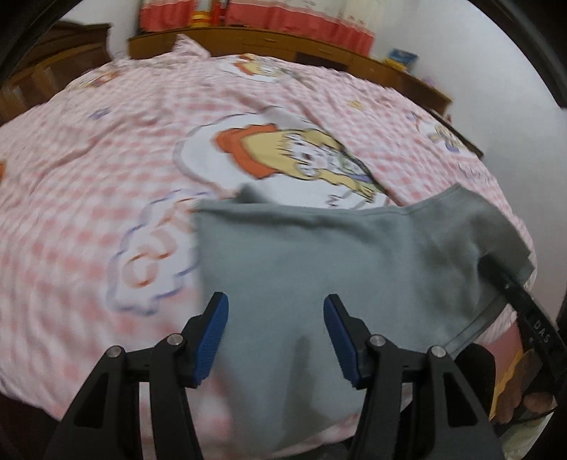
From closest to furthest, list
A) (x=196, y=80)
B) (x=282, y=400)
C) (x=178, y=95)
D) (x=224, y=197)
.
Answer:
(x=282, y=400) → (x=224, y=197) → (x=178, y=95) → (x=196, y=80)

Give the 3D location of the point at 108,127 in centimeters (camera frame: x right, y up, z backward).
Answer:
(-31.7, 21.7, -28.0)

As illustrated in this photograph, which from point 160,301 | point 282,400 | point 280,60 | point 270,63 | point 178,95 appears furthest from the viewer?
point 280,60

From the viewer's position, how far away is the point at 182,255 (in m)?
0.163

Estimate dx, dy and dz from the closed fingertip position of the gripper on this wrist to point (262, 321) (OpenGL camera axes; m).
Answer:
(-0.008, -0.019, -0.009)

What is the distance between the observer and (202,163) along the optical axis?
0.811 feet

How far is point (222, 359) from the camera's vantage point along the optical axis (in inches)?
4.83

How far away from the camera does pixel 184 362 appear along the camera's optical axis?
65mm

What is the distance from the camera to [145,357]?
66 mm

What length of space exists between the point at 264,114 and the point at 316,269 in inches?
13.17

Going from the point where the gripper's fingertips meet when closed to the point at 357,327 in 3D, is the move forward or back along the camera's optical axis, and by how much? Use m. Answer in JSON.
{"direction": "back", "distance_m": 0.046}

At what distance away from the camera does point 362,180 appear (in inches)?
12.23

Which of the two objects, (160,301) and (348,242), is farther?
(348,242)

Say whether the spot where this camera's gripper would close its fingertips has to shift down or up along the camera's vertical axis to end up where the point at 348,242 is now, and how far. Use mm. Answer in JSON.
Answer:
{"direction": "up", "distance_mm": 34}

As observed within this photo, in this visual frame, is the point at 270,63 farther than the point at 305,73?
Yes

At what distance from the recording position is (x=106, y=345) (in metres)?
0.118

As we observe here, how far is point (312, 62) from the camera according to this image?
5.296ft

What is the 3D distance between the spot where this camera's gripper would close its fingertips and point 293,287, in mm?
29

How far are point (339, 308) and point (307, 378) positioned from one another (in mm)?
62

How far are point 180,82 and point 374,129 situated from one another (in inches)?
20.83

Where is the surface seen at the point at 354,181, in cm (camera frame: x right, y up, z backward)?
(11.5, 8.6, -28.8)

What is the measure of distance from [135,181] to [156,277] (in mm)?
141

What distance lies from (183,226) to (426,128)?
79.9 centimetres

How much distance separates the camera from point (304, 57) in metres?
1.569

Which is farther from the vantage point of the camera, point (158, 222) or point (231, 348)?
point (158, 222)

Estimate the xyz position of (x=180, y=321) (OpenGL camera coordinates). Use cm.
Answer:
(-6.9, -5.9, -14.2)

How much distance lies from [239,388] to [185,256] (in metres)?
0.107
